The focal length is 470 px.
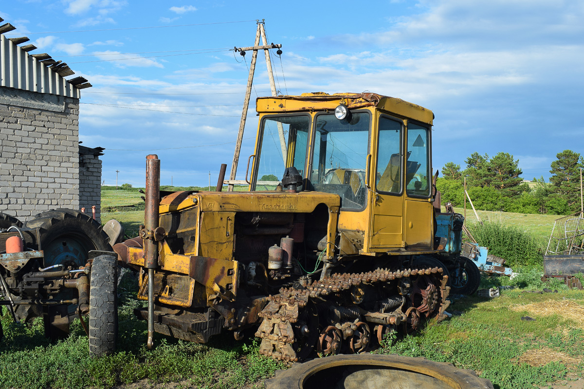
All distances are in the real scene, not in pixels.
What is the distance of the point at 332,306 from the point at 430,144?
125 inches

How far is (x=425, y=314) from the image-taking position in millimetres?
7145

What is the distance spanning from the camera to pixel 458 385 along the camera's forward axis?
3.84 meters

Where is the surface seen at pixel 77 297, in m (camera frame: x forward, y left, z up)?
(5.54, 2.51, -1.20)

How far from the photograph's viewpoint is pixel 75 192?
12305mm

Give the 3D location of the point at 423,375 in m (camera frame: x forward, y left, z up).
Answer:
(4.23, -1.17, -1.61)

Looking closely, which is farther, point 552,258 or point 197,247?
point 552,258

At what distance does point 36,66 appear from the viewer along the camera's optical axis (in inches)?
457

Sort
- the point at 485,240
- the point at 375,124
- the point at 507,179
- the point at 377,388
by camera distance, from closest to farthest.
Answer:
the point at 377,388, the point at 375,124, the point at 485,240, the point at 507,179

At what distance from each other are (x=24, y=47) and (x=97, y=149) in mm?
3522

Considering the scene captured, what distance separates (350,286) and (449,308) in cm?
424

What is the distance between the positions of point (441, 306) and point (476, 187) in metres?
52.5

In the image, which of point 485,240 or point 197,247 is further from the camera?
point 485,240

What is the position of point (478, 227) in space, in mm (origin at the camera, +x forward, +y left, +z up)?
(19562, -7672, -1374)

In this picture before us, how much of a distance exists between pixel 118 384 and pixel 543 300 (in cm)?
893

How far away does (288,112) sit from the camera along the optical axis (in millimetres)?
6453

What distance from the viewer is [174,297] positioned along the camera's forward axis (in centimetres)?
491

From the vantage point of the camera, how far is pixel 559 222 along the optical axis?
1875 cm

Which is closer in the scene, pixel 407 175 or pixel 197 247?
pixel 197 247

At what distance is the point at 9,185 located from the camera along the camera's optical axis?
444 inches

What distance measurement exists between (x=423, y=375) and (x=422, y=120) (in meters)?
3.95

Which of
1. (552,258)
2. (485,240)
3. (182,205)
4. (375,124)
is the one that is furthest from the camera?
(485,240)

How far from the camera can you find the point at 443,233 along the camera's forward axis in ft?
32.1
